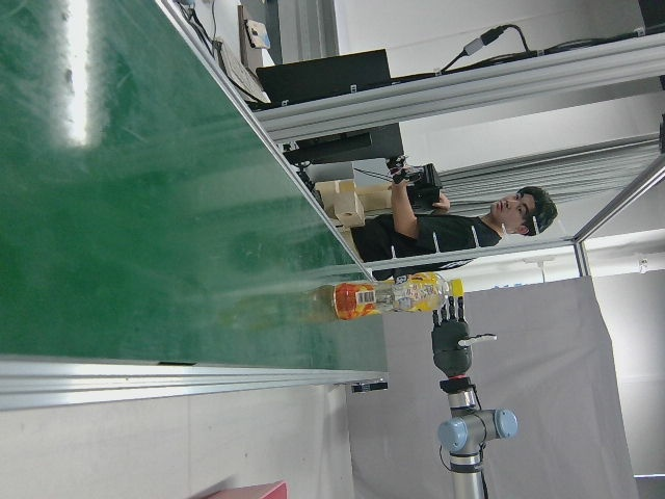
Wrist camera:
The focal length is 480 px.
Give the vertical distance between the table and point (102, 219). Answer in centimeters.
0.0 cm
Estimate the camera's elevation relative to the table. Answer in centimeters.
15.6 cm
